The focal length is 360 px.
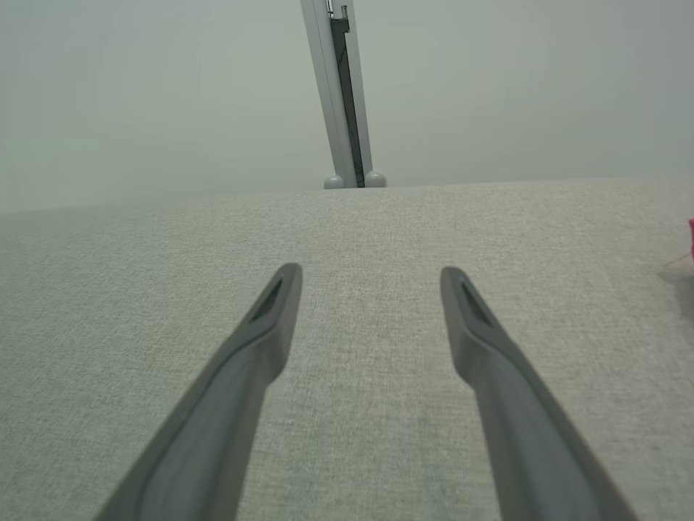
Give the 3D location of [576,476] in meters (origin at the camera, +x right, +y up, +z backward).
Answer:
(0.036, -0.034, -0.052)

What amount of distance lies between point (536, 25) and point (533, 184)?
12.19 inches

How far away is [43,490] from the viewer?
0.157m

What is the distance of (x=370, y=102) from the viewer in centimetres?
57.7

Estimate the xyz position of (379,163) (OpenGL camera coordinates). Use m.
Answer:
(0.059, 0.178, -0.640)

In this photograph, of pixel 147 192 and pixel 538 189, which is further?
pixel 147 192

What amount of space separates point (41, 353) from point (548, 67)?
25.68 inches

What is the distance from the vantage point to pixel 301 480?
14.3 centimetres

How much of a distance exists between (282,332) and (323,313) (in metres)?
0.127

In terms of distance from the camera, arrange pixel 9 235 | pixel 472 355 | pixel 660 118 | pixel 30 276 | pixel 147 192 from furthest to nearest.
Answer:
pixel 147 192 → pixel 660 118 → pixel 9 235 → pixel 30 276 → pixel 472 355

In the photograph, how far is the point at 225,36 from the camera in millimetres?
542

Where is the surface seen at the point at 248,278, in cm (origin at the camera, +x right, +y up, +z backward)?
(-6.9, -1.2, -25.4)

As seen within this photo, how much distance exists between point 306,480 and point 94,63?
28.71 inches

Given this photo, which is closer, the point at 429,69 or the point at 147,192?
the point at 429,69

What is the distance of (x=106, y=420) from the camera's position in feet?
0.588

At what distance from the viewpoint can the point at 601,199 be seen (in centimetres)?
27.7

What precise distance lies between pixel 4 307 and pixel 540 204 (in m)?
0.425

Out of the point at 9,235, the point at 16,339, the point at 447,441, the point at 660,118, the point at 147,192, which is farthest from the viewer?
the point at 147,192

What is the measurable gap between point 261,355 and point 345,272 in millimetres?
165

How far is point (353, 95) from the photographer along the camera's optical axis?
0.576 metres

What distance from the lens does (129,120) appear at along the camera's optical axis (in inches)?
25.40

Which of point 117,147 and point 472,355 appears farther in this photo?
point 117,147

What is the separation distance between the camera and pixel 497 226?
0.260 meters
